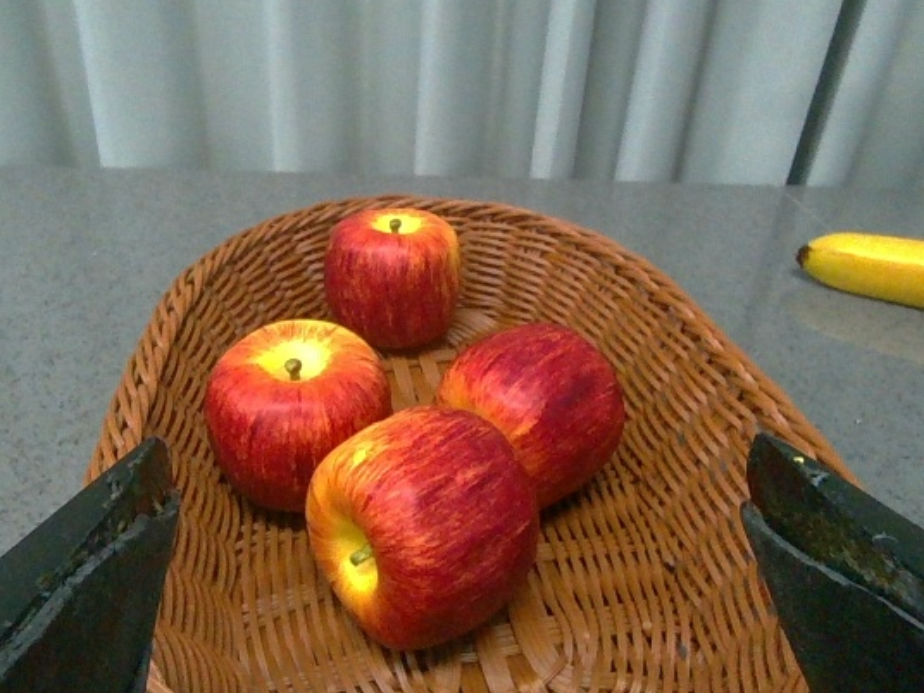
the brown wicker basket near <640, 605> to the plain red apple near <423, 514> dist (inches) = 3.9
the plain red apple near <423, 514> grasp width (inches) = 2.8
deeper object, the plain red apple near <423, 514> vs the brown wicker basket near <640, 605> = brown wicker basket
